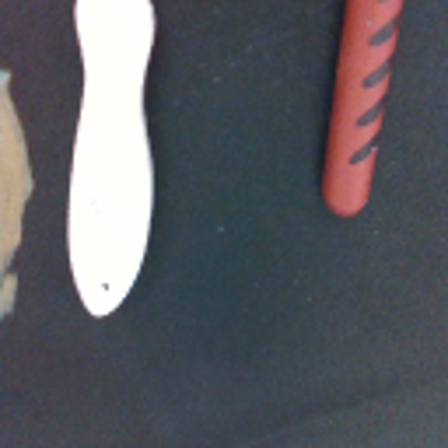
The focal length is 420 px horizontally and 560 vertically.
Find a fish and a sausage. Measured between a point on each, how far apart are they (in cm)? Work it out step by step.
Fish: pixel (113, 148), depth ≈ 18.4 cm
Sausage: pixel (362, 106), depth ≈ 18.1 cm
Difference across the image ≈ 10.7 cm
Depth difference = 18.4 − 18.1 = 0.3 cm
Distance = √(difference across the image² + depth difference²) = √(10.7² + 0.3²) = 10.7 cm
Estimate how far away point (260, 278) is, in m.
0.224
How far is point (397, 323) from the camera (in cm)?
23.2
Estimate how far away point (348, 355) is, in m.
0.240
